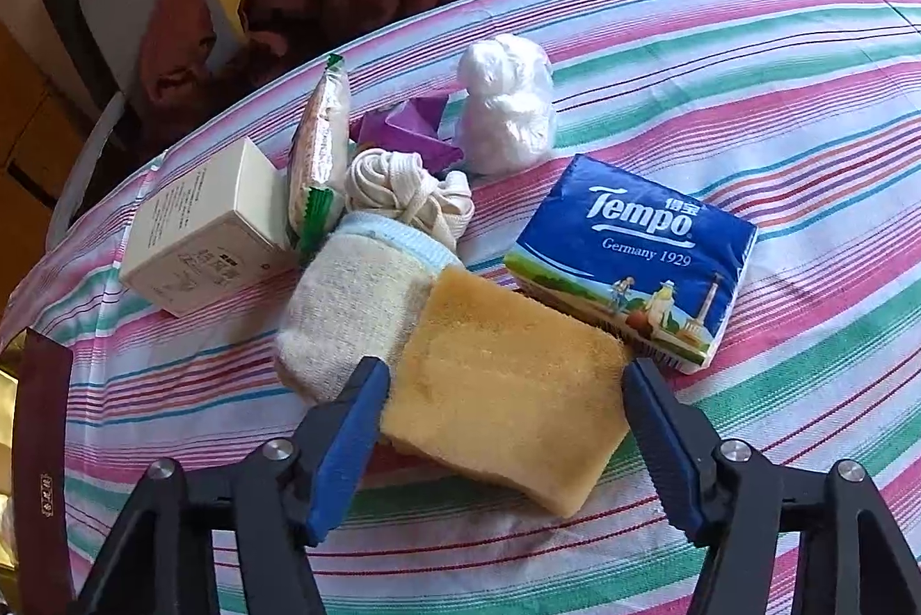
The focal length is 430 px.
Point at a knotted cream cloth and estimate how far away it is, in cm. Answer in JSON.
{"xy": [386, 183], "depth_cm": 15.5}
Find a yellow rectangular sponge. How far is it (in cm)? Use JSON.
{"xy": [506, 391], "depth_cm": 11.2}
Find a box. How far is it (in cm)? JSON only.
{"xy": [212, 233], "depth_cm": 15.8}
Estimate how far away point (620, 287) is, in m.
0.127
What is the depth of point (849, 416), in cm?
10.5
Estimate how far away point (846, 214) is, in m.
0.140
